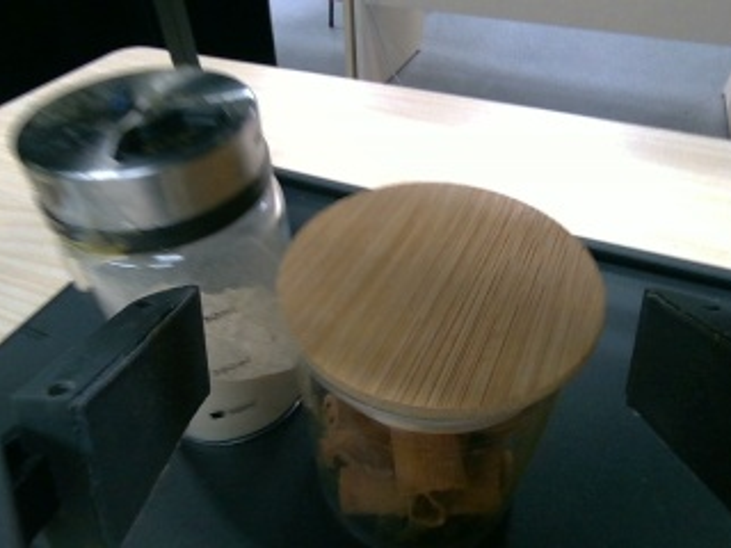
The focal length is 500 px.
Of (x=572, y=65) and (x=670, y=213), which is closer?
(x=670, y=213)

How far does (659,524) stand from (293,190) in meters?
0.263

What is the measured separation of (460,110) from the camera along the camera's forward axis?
1.410 ft

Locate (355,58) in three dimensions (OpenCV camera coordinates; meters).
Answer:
(-0.036, -0.758, 1.743)

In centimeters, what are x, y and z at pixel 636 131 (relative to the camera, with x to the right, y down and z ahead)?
(21.7, -11.4, 39.3)

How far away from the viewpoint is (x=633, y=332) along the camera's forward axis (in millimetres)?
235

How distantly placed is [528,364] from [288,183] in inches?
9.87

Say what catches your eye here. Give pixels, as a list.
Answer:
- cinnamon-stick jar [437,377]

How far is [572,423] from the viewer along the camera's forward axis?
20.1 cm

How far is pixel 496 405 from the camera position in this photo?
10.8 cm

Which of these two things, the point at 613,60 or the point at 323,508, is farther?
the point at 613,60

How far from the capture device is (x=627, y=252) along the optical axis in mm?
271

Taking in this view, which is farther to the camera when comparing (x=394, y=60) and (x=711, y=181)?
(x=394, y=60)

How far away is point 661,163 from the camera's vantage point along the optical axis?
14.12 inches

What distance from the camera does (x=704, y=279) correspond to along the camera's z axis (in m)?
0.261

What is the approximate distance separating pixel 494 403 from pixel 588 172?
11.57 inches

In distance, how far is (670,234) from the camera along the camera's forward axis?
30.1 centimetres

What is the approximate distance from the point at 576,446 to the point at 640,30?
158.2cm
